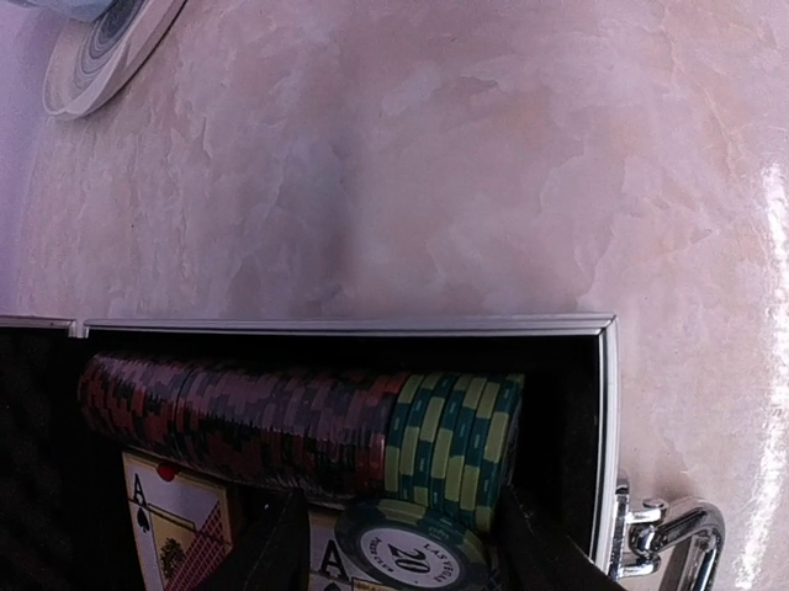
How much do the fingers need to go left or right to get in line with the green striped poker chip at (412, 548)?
right by 0.2 cm
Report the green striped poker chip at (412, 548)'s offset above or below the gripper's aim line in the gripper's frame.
down by 0.1 cm
